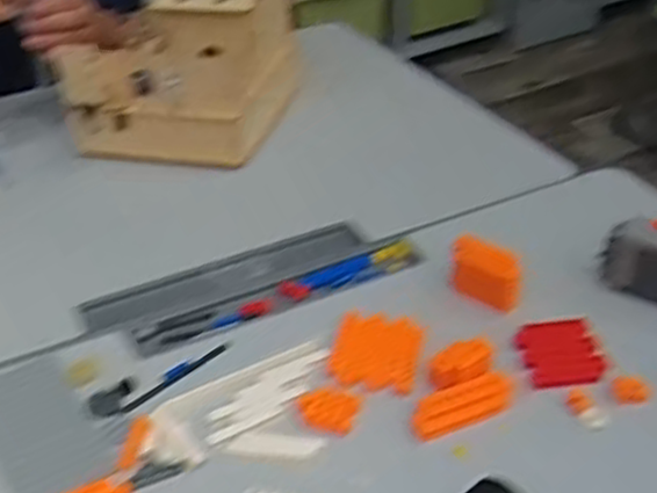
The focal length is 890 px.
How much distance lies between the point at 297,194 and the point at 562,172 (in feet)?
1.130

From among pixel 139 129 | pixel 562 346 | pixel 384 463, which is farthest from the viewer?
pixel 139 129

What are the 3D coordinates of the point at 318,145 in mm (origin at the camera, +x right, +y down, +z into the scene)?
(-12, -121, 1067)

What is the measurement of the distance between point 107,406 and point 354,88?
21.45 inches

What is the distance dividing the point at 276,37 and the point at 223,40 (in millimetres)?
111

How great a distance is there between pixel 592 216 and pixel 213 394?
1.157 feet

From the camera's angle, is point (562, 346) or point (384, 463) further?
point (562, 346)

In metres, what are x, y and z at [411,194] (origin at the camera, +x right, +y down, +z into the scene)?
(0.095, -0.060, 1.027)

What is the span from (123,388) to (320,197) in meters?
0.519

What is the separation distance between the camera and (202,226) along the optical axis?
0.790m

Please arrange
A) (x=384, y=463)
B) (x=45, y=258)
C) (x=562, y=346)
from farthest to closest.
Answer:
(x=45, y=258) → (x=562, y=346) → (x=384, y=463)

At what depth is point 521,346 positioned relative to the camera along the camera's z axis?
62.8 cm

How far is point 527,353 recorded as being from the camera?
2.044ft

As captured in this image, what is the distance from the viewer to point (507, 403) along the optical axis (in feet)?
1.931

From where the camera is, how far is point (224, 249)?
787mm

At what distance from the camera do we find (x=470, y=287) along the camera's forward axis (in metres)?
0.674

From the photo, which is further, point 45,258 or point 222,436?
point 45,258

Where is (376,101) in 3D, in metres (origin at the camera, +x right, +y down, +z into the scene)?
(0.054, -0.164, 1.012)

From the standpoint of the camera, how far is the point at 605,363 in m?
0.607

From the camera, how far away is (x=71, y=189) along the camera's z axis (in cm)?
82.1

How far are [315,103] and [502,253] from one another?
440 millimetres

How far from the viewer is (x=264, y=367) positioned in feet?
2.021

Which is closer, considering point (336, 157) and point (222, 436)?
point (222, 436)
